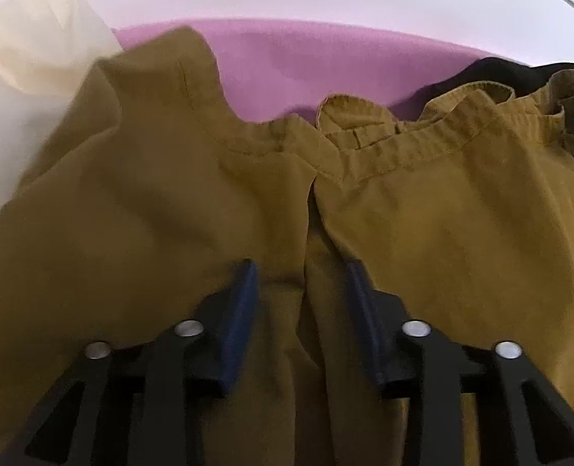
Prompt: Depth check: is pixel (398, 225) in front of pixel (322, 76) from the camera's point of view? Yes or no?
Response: yes

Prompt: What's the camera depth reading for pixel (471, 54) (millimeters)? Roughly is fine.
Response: approximately 275 mm

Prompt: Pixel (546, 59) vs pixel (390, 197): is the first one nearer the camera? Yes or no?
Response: no

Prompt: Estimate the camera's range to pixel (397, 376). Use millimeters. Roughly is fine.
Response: approximately 67 mm

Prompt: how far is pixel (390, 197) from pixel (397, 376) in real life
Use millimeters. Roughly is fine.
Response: approximately 102 mm

